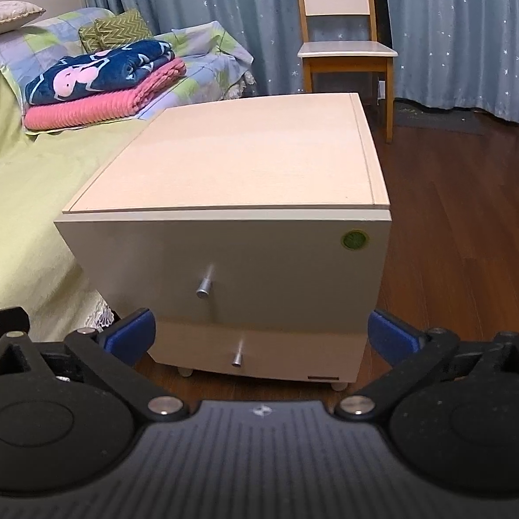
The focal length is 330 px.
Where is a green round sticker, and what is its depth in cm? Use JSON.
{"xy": [356, 238], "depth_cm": 30.3}
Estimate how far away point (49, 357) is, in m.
0.07
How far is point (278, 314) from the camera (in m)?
0.41
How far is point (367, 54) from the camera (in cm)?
109.3
